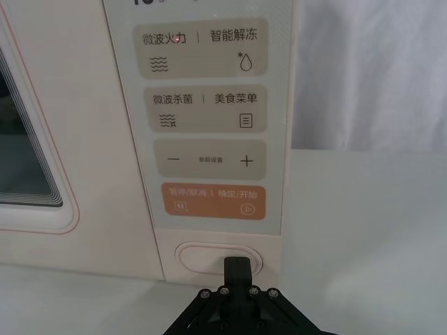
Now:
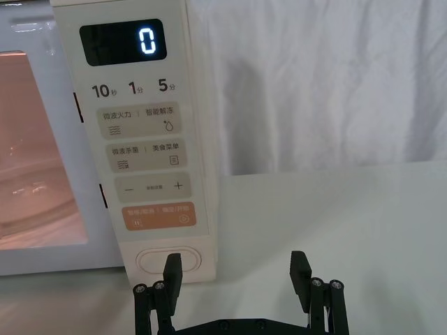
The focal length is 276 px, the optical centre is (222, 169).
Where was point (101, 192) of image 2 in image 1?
[136, 159]
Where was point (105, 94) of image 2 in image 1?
[147, 0]
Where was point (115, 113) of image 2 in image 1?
[162, 35]
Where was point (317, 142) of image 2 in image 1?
[405, 119]
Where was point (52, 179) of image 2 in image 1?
hidden
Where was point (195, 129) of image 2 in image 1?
[289, 71]
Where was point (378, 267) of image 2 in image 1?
out of view
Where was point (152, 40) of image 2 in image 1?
out of view
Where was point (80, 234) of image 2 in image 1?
hidden
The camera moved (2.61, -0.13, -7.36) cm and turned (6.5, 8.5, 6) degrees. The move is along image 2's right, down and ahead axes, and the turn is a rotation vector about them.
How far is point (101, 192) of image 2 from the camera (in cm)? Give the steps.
Match in image 1: (136, 159)
Lens distortion: small
Corrected for the turn = (136, 159) rotated by (-6.5, -8.5, -6) degrees = (89, 203)
Parallax in x = 89 - 101 = -12 px
Pixels from centre = 89 - 222 = -133 px
Depth = (focal length * move right - pixels from centre * move ahead) / parallax = (276 * 2.61 - (-133) * (-7.36)) / (-12) = (720.36 - 978.88) / (-12) = -258.52 / (-12) = 21.5 cm
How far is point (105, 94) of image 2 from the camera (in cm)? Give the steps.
Match in image 1: (147, 0)
Lens distortion: small
Corrected for the turn = (147, 0) rotated by (-6.5, -8.5, -6) degrees = (91, 43)
Parallax in y = 43 - 94 = -51 px
Pixels from centre = 43 - 169 = -126 px
Depth = (focal length * move down - pixels from centre * move ahead) / parallax = (276 * (-0.13) - (-126) * (-7.36)) / (-51) = (-35.88 - 927.36) / (-51) = -963.24 / (-51) = 18.9 cm
